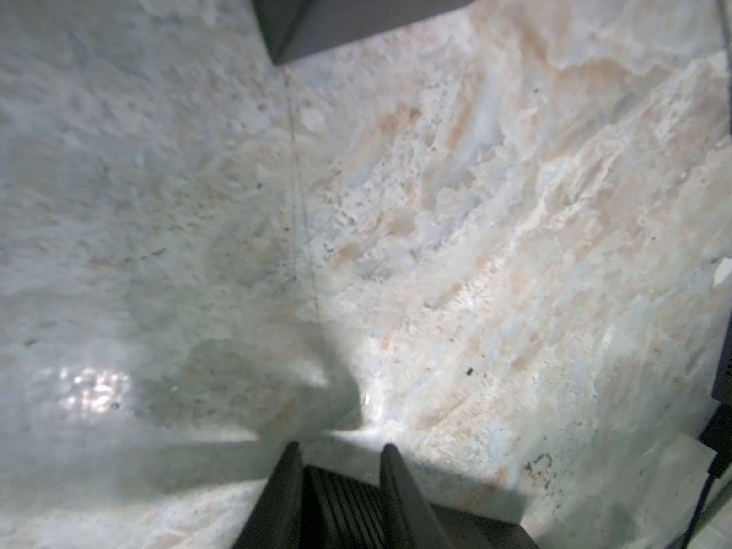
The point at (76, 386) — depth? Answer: Around 62 mm
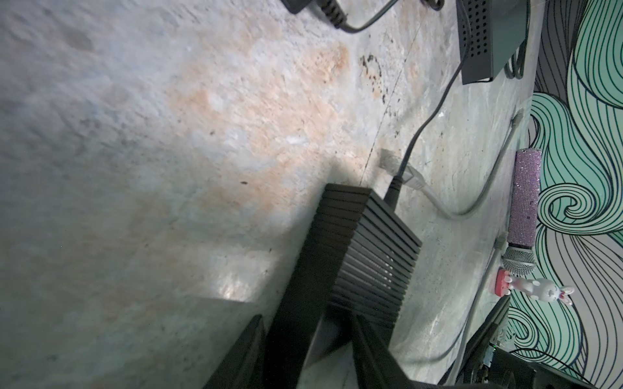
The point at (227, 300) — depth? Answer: Around 87 mm
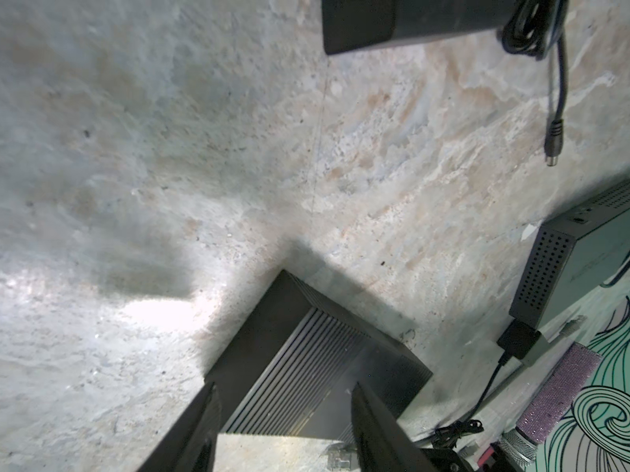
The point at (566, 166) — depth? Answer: Around 237 mm
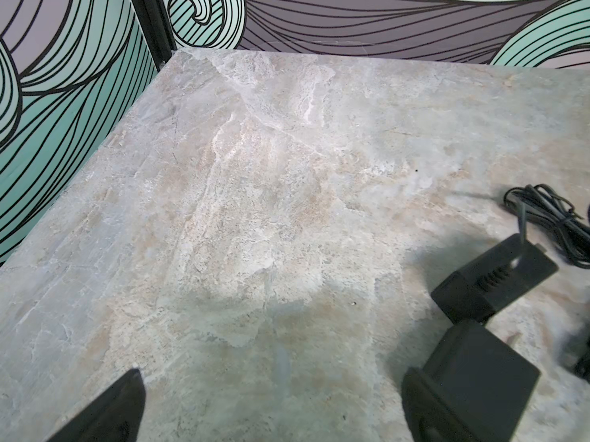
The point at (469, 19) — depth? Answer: Around 341 mm
